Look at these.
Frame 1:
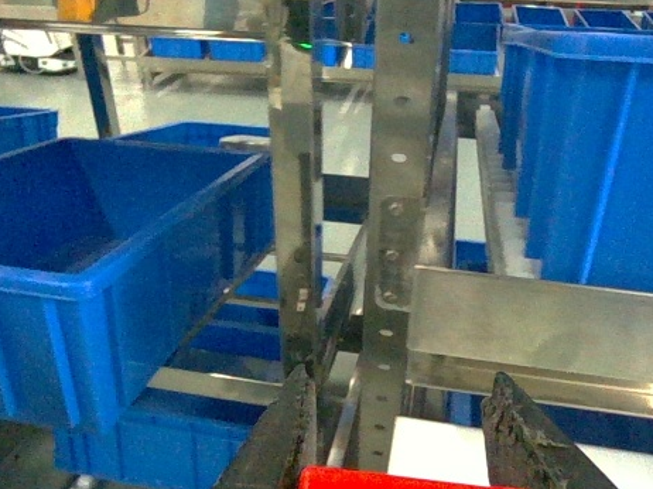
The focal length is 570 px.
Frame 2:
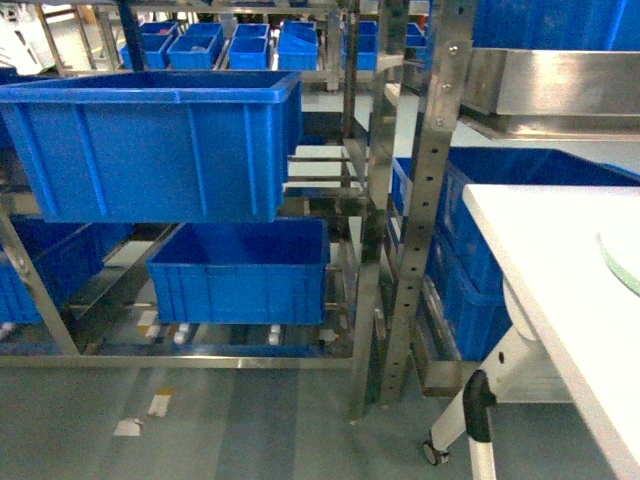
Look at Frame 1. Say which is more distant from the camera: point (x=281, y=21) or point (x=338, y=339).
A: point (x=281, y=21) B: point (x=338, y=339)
B
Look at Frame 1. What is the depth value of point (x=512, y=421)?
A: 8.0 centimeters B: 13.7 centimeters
A
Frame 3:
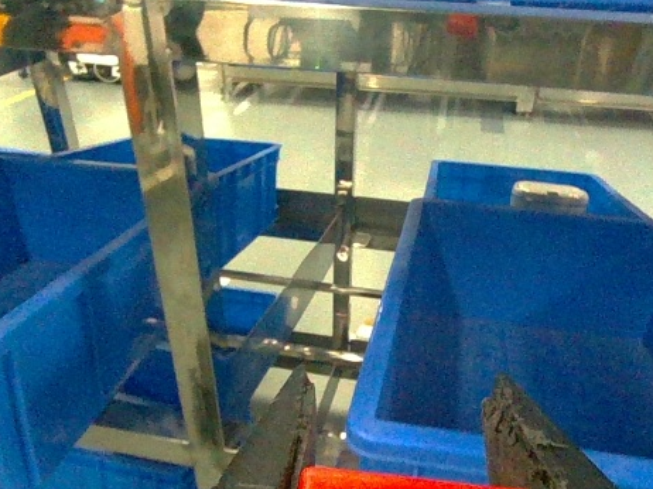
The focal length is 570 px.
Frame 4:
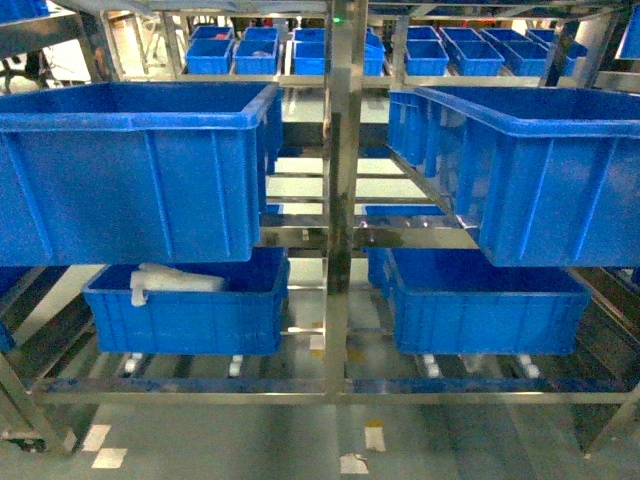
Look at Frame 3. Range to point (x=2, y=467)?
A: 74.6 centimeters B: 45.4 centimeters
B
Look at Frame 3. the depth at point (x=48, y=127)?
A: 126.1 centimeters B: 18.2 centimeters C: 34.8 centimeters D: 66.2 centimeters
A
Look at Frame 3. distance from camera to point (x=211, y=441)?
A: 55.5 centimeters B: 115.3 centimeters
A
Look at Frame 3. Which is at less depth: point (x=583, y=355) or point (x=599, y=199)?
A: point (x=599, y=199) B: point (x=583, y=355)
B
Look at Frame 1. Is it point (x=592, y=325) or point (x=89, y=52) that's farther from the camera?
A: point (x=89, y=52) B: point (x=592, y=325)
A
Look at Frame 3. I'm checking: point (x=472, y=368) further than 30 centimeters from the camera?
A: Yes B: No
A
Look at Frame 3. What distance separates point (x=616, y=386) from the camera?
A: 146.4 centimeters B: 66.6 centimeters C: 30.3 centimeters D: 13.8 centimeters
B
